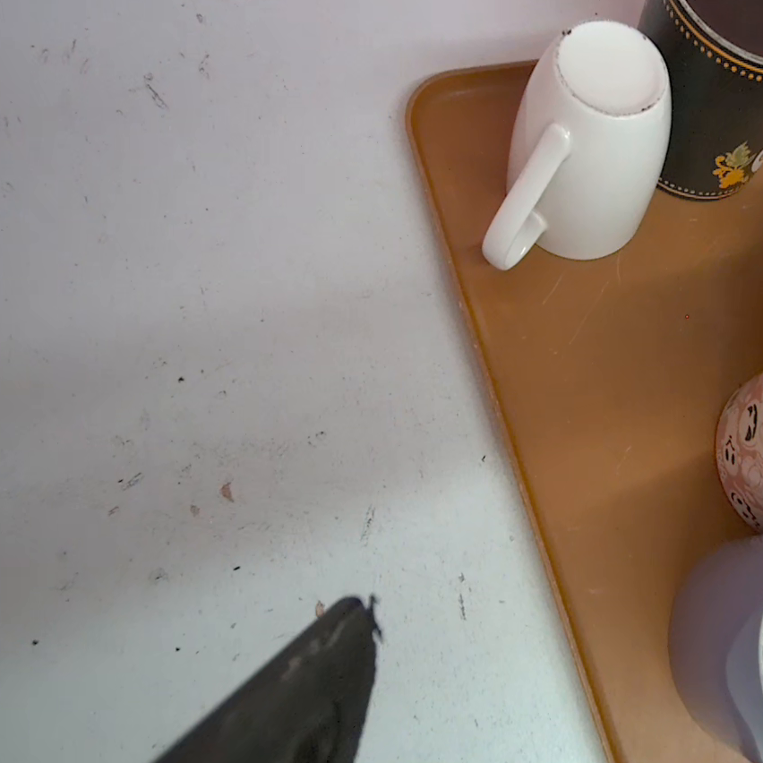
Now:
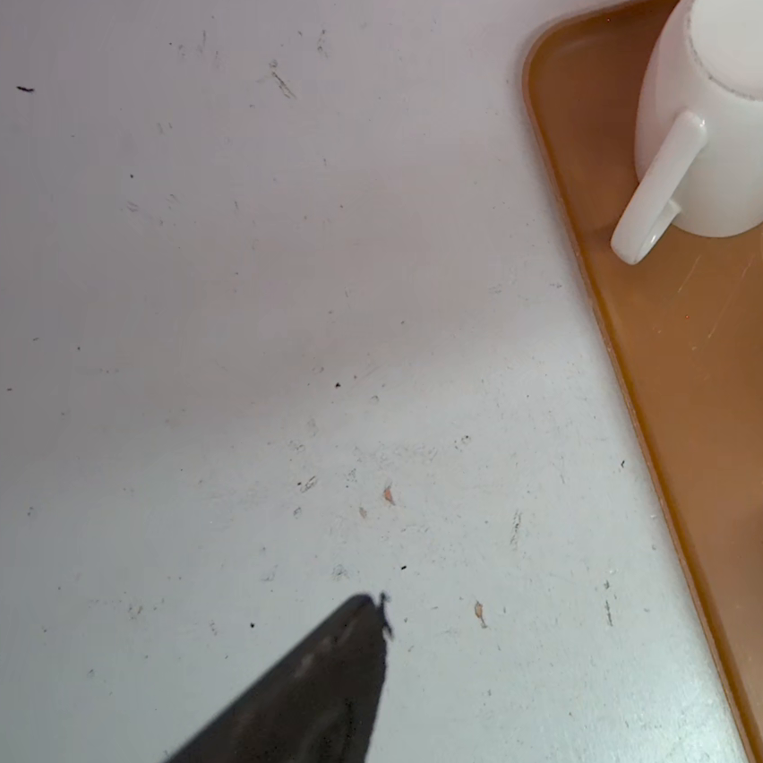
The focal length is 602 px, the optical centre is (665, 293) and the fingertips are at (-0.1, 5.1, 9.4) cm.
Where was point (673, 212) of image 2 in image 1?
[540, 224]
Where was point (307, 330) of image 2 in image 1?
[153, 324]
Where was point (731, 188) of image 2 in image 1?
[590, 208]
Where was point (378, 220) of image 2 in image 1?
[246, 224]
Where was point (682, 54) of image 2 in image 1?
[551, 78]
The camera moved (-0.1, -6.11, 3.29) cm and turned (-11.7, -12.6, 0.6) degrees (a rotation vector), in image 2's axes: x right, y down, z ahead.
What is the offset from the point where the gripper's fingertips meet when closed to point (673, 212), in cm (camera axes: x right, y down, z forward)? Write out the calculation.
Same point in image 1: (540, 224)
Lens distortion: small
With the camera's turn undone = (540, 224) rotated by (11.7, 12.6, -0.6) degrees = (671, 98)
Parallax in y = 98 − 212 = -114 px
Pixels from centre = 98 − 293 = -195 px
Depth = (focal length × move down − pixels from centre × move ahead) / parallax = (602 × (-6.11) − (-195) × 3.29) / (-114) = (-3678.22 − (-641.55)) / (-114) = -3036.67 / (-114) = 26.6 cm
Right of the camera ≈ 0.4 cm
Down from the camera ≈ -3.4 cm
From the fingertips = (right, down, depth) − fingertips = (0.4, -3.4, 26.6) − (-0.1, 5.1, 9.4) = (0.5, -8.5, 17.2) cm
Between the fingers? no
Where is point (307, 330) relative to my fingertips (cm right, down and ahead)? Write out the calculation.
Same point in image 1: (153, 324)
Lens distortion: small
With the camera's turn undone = (153, 324) rotated by (11.7, 12.6, -0.6) degrees = (344, 208)
Parallax in y = 208 − 330 = -122 px
Pixels from centre = 208 − 293 = -85 px
Depth = (focal length × move down − pixels from centre × move ahead) / parallax = (602 × (-6.11) − (-85) × 3.29) / (-122) = (-3678.22 − (-279.65)) / (-122) = -3398.57 / (-122) = 27.9 cm
Right of the camera = (x − centre x) × depth / focal length = (307 − 665) × 27.9 / 602 = -16.6 cm
Down from the camera = (y − centre y) × depth / focal length = (330 − 293) × 27.9 / 602 = 1.7 cm
From the fingertips = (right, down, depth) − fingertips = (-16.6, 1.7, 27.9) − (-0.1, 5.1, 9.4) = (-16.5, -3.4, 18.5) cm
Between the fingers? no
